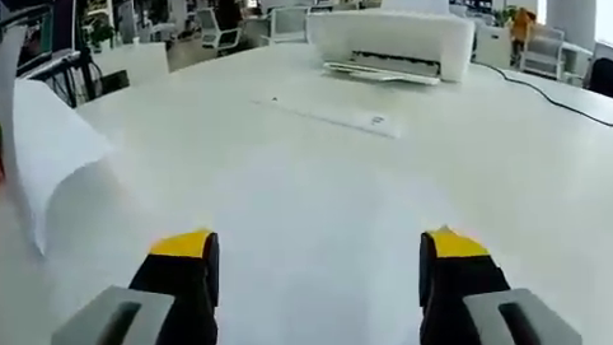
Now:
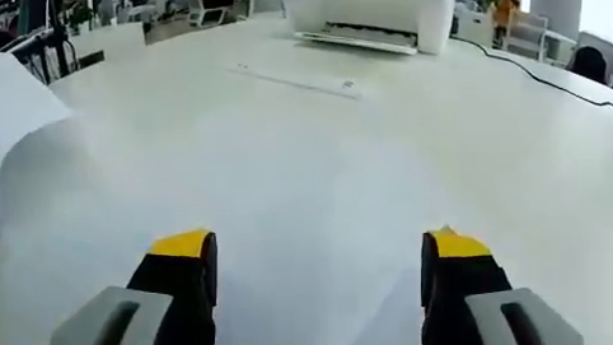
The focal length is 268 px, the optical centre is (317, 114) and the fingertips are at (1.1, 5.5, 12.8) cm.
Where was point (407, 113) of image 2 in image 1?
[433, 149]
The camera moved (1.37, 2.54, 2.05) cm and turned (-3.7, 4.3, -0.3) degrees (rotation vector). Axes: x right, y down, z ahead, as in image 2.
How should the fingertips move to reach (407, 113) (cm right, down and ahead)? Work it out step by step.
In image 1: (433, 149)
Lens distortion: too large to triangulate
Depth ≈ 30.0 cm
Right of the camera ≈ 10.4 cm
Down from the camera ≈ 0.0 cm
From the fingertips = (right, down, depth) − fingertips = (10.4, 0.0, 30.0) − (1.1, 5.5, 12.8) = (9.3, -5.5, 17.2) cm
If I closed now, would that point be between the fingertips? no
